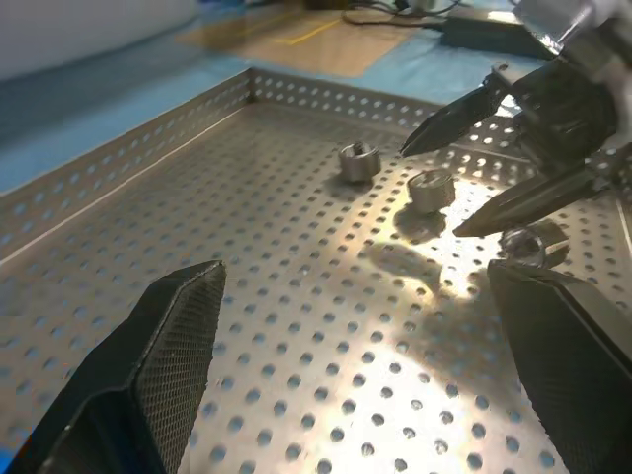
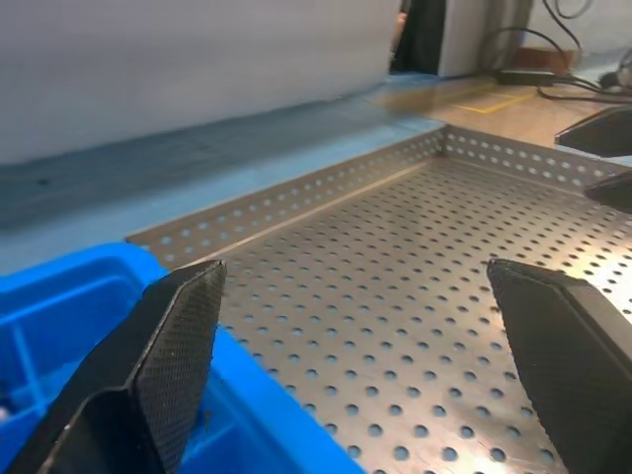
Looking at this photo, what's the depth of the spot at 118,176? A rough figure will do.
41 cm
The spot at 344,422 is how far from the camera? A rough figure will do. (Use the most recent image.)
17 cm
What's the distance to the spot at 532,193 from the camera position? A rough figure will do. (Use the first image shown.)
22 cm
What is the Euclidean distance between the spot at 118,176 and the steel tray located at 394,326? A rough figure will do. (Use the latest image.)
34 cm
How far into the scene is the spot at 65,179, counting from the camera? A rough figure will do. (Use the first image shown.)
27 cm
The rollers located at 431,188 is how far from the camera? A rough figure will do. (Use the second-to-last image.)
29 cm
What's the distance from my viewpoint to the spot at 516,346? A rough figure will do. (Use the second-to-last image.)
9 cm
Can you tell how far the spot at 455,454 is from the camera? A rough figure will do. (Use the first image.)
16 cm
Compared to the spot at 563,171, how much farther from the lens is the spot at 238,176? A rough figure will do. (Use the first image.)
11 cm
